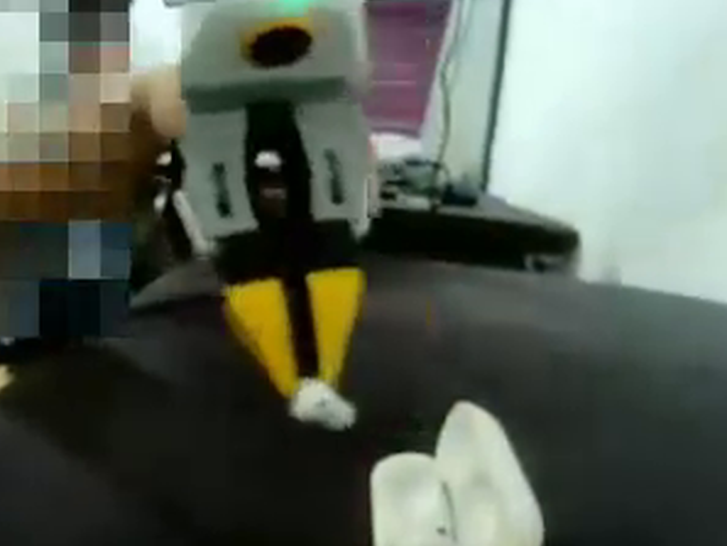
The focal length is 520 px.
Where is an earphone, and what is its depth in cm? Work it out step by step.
Position in the image: (319, 402)
Edge pixels: (295, 392), (354, 422)
Apparent span = √((354 - 295)² + (422 - 392)²) = 66 px
Physical span ≈ 2.6 cm
Depth = focal length · physical span / apparent span = 520 · 2.6 / 66 = 20.5 cm
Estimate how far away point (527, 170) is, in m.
1.697
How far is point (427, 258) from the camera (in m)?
1.233
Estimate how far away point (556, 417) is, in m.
0.253
